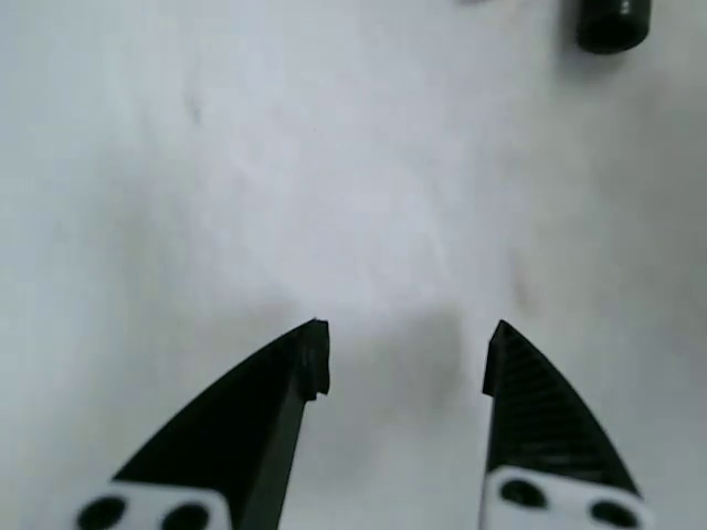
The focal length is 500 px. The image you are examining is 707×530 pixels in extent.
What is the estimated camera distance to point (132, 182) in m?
0.172

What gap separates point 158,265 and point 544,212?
0.394ft

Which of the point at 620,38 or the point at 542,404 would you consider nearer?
the point at 542,404

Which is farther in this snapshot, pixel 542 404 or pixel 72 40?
pixel 72 40

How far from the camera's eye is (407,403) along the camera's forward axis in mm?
138

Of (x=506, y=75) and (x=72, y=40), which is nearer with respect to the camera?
(x=506, y=75)

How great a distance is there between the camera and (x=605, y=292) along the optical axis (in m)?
0.131

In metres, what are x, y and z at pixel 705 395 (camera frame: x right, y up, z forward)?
(0.086, -0.032, 0.121)

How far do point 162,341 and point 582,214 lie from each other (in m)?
0.130

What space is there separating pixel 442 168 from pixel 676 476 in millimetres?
98

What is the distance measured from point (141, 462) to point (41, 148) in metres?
0.149

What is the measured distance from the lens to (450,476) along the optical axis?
0.132m

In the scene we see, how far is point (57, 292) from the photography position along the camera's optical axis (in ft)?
0.561

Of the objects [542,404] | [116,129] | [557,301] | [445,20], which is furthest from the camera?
[116,129]

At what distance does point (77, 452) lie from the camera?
15.9cm

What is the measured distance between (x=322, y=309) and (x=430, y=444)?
48 millimetres

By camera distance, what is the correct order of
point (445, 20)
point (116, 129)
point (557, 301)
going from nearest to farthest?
point (557, 301) < point (445, 20) < point (116, 129)

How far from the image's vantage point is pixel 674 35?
13.8 cm

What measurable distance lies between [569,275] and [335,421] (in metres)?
0.076

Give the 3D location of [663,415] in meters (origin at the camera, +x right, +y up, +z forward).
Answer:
(0.076, -0.037, 0.123)

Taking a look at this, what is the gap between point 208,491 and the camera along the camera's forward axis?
76mm

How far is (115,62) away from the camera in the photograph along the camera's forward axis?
18.2cm

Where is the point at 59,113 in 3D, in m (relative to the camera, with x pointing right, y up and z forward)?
(-0.108, 0.056, 0.184)
